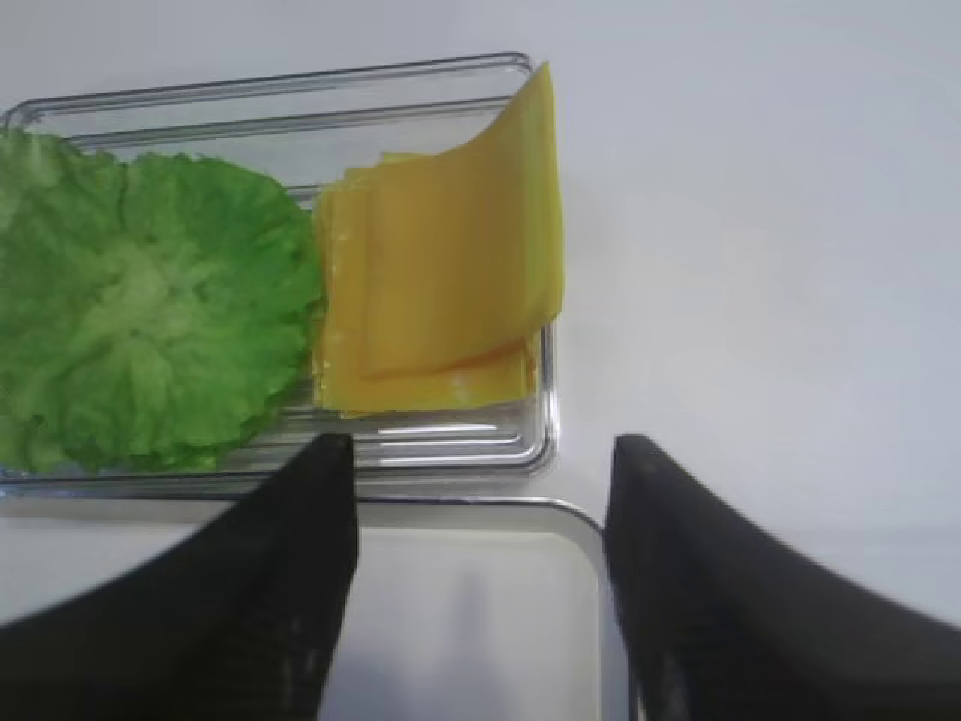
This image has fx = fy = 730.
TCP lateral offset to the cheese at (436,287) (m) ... left 0.016
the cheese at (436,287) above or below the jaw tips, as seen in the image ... above
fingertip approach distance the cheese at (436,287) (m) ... 0.138
